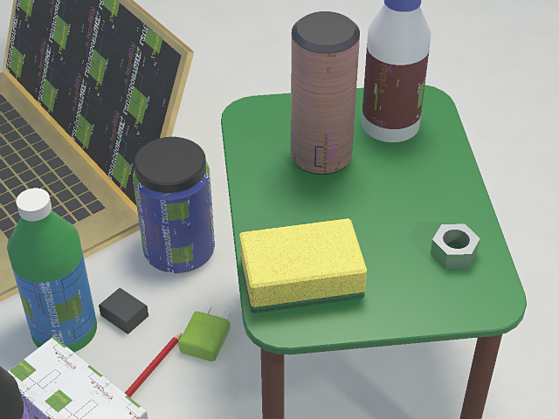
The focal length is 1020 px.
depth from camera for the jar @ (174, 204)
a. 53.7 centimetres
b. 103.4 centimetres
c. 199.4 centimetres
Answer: b
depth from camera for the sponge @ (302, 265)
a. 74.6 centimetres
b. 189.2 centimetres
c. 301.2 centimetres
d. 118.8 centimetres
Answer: a
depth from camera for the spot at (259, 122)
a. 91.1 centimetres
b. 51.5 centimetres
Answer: a
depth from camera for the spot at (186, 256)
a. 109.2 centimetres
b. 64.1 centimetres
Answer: a
